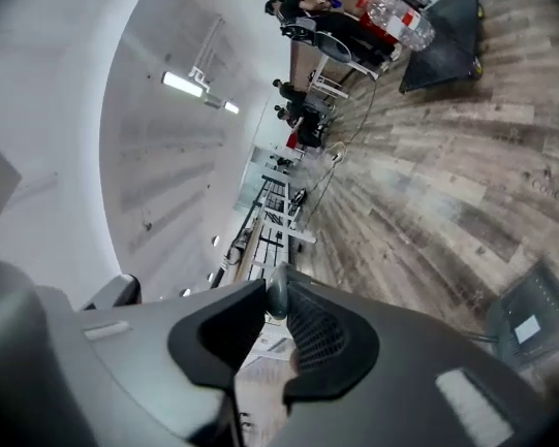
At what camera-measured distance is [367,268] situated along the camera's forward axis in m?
2.56

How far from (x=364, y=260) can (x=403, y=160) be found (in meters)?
2.01

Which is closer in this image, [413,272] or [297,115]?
[413,272]

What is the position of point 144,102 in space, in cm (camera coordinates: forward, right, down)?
(468.1, -660.4, -566.4)

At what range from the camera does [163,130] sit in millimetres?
7169

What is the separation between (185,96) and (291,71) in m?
8.30

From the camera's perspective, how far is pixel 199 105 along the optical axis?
9.04m

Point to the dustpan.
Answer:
[531,322]

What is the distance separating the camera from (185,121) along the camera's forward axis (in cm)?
865.0

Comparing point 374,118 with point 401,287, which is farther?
point 374,118

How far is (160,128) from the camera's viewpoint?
680.8 cm

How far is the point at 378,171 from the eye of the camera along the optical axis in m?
3.02

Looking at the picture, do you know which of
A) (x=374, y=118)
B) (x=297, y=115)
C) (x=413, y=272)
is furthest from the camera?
(x=297, y=115)

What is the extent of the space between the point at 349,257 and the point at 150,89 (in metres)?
10.65

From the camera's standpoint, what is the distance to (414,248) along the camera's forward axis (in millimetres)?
1759

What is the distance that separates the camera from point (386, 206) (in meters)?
2.54

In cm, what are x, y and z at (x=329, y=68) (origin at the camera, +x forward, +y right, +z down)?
(710.9, 338.7, -1002.8)

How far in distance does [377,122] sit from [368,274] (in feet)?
13.08
